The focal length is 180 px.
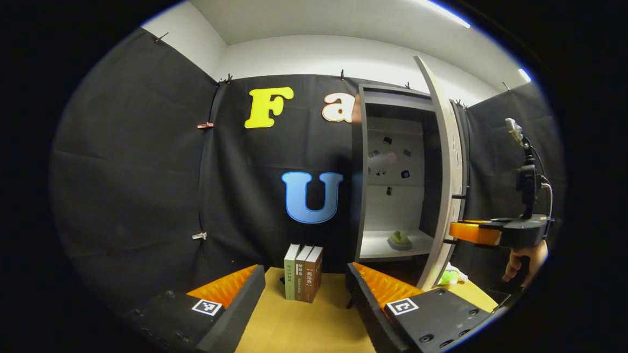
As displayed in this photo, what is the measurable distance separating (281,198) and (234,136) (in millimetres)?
497

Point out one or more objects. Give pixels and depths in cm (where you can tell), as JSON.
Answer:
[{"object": "cabinet", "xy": [392, 172], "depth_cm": 79.6}, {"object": "counter", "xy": [306, 328]}]

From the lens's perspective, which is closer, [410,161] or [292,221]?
[410,161]

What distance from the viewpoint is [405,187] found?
0.775m

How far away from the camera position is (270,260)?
916 millimetres

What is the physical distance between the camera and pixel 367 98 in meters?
0.558

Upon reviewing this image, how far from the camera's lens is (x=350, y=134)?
0.950 metres

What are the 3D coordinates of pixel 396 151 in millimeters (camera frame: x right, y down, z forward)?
(416, -145, 803)

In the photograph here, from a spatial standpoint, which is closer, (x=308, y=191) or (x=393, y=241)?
(x=393, y=241)

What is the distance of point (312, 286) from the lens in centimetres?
56.5

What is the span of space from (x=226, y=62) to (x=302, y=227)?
5.110 feet

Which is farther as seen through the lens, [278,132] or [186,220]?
[278,132]

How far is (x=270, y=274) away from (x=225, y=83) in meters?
1.430

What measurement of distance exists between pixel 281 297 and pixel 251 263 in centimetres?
39.9

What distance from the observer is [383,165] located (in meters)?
0.806

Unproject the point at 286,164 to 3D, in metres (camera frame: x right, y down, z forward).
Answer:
(-0.152, -0.073, 0.938)

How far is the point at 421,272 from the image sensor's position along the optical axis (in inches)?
22.69

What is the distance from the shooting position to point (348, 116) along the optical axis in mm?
967
